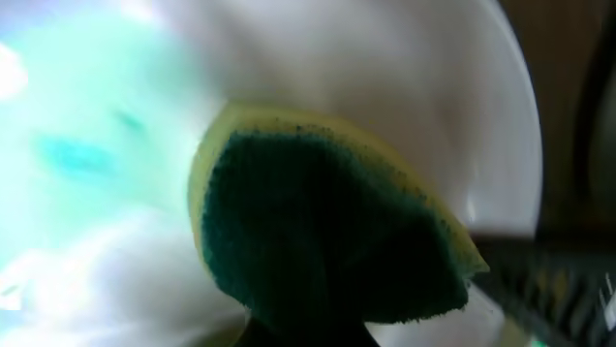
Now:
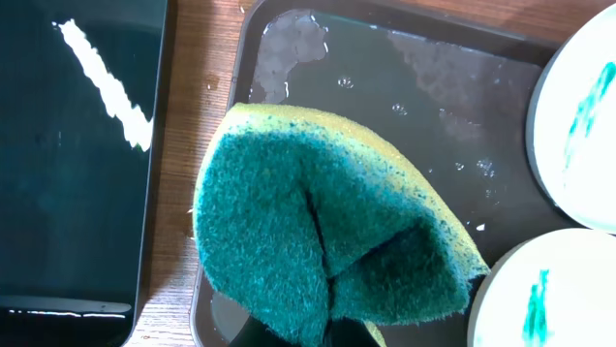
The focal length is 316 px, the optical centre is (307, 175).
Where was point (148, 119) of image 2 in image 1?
out of view
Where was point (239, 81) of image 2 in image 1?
out of view
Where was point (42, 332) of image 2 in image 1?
out of view
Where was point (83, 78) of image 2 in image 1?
out of view
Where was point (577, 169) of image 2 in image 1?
out of view
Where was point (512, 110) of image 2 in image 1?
[580, 37]
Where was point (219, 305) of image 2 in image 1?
out of view
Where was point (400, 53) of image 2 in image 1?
out of view
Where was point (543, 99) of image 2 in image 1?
out of view
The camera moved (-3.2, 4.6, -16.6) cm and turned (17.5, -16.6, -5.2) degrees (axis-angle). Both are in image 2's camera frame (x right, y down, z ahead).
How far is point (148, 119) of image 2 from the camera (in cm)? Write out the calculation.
In image 1: out of view, so can't triangulate
Estimated depth ~ 23.1 cm
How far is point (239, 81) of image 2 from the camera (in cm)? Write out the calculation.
In image 1: out of view, so can't triangulate
Estimated depth ~ 23.7 cm
